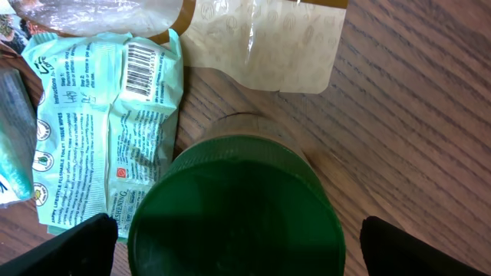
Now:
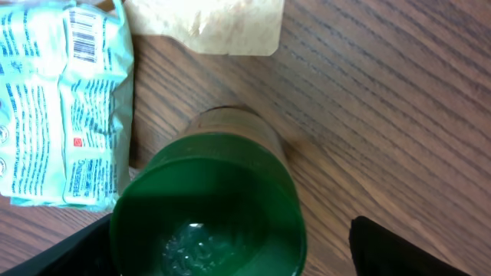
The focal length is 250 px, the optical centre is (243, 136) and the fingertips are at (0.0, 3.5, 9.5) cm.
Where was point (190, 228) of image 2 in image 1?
out of view
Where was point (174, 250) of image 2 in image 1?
out of view
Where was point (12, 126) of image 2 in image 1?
[58, 153]
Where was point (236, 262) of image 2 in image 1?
out of view
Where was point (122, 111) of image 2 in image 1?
[167, 143]
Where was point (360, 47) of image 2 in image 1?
[410, 89]
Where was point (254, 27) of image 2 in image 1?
[307, 66]
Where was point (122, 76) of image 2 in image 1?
[171, 108]
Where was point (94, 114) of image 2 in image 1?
[141, 146]
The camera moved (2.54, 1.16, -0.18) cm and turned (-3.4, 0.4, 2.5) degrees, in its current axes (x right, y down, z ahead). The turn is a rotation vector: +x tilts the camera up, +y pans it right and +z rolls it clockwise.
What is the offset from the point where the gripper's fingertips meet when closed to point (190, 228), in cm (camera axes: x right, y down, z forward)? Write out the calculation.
In image 1: out of view, so can't triangulate
Depth by eye ≈ 7.7 cm
Right of the camera = (x - centre x) * depth / focal length = (190 - 243) * 7.7 / 250 = -1.6 cm
Down from the camera = (y - centre y) * depth / focal length = (228 - 136) * 7.7 / 250 = 2.8 cm
Offset = (right, down, depth) - fingertips = (-1.6, 2.8, 7.7) - (0.0, 3.5, 9.5) = (-1.6, -0.7, -1.8) cm
Is that point where the fingertips would close? maybe
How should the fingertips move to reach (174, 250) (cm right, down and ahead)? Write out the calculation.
In image 1: out of view, so can't triangulate
Depth by eye ≈ 7.9 cm
Right of the camera = (x - centre x) * depth / focal length = (174 - 243) * 7.9 / 250 = -2.2 cm
Down from the camera = (y - centre y) * depth / focal length = (250 - 136) * 7.9 / 250 = 3.6 cm
Offset = (right, down, depth) - fingertips = (-2.2, 3.6, 7.9) - (0.0, 3.5, 9.5) = (-2.2, 0.1, -1.6) cm
Is that point where the fingertips would close? maybe
